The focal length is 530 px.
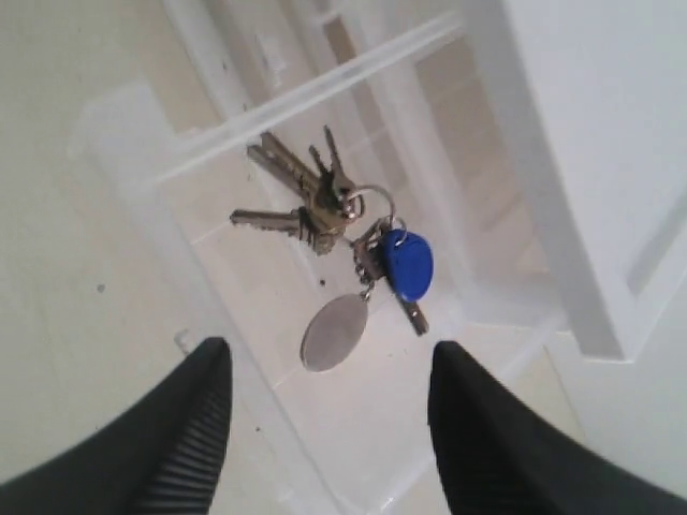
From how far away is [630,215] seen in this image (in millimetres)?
220

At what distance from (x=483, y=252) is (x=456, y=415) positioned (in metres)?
0.17

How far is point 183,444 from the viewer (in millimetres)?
81

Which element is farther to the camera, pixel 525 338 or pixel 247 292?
pixel 525 338

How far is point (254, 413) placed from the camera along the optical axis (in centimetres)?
36.3

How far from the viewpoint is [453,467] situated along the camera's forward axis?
10.1cm

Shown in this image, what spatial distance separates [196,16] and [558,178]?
0.869ft

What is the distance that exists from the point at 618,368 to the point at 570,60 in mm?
426

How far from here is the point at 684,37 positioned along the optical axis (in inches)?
10.42

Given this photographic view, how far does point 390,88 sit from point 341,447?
28.1 centimetres

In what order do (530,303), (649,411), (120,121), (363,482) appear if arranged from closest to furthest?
(530,303) → (120,121) → (363,482) → (649,411)

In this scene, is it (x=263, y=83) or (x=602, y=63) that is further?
(x=263, y=83)

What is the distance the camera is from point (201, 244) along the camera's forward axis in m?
0.35

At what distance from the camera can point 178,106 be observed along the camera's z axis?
0.35 m

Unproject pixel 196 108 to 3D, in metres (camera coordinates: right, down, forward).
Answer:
(-0.096, -0.084, 0.354)

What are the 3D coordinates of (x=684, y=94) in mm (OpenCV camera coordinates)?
(168, -68, 261)

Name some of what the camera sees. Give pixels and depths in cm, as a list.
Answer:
- blue fob [408,265]: 24.4 cm
- keys [311,203]: 22.1 cm
- drawer [355,418]: 41.6 cm

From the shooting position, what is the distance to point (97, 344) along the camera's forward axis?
307 mm
